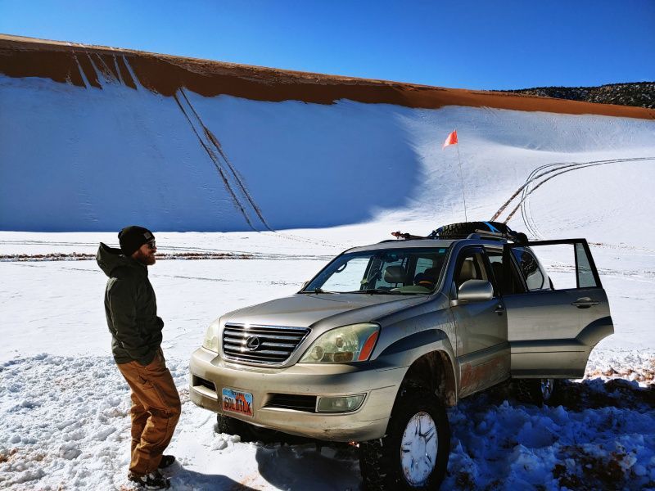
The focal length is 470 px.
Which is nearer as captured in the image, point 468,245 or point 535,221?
point 468,245

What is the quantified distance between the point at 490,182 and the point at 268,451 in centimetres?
3255

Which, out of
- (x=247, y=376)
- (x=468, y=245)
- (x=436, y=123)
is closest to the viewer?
(x=247, y=376)

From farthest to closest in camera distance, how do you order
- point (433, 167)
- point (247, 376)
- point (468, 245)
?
point (433, 167), point (468, 245), point (247, 376)

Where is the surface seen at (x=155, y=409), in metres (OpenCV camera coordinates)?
(-1.17, 1.12, 3.20)

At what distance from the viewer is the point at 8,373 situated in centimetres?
509

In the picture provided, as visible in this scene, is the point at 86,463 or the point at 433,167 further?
the point at 433,167

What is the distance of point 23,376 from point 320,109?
134ft

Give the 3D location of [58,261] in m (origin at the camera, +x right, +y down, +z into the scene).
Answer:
(-8.28, 0.49, 14.51)

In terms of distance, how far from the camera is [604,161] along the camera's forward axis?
36875mm

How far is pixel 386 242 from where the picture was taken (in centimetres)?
466

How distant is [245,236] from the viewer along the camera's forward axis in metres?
23.7

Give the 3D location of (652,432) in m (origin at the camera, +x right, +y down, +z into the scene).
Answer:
(2.68, 1.54, 3.87)

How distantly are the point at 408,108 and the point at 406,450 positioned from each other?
48492 mm

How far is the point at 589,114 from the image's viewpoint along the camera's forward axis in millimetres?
53469

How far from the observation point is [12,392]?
4.64 metres

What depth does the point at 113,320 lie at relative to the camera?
10.0 ft

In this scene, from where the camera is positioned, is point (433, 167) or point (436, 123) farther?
point (436, 123)

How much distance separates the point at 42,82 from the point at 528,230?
37356 millimetres

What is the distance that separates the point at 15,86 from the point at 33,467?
41609 mm

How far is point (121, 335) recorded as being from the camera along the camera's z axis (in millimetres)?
3020

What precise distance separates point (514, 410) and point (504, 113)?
172 ft

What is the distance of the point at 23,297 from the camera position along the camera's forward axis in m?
9.28
